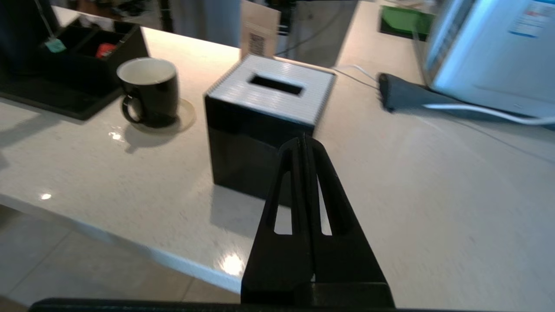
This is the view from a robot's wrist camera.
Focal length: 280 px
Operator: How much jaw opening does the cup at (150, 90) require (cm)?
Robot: Around 8 centimetres.
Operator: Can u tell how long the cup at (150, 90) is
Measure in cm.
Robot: Around 12 centimetres.
